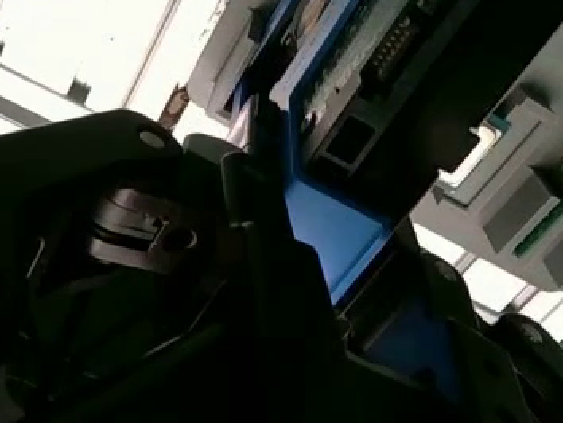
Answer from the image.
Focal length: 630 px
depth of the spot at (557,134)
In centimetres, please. 27.1 cm.
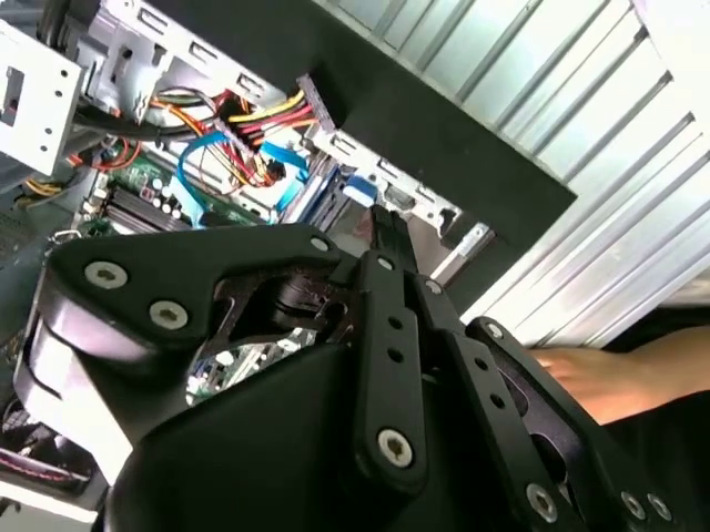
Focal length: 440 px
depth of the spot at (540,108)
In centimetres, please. 35.5 cm.
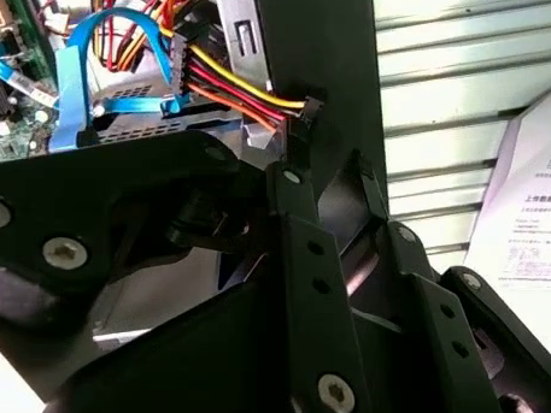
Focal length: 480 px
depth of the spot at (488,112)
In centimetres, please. 35.6 cm.
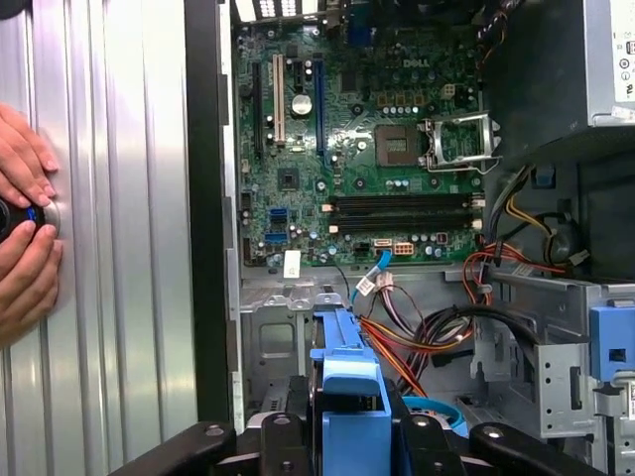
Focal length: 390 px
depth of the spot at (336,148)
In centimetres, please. 39.9 cm.
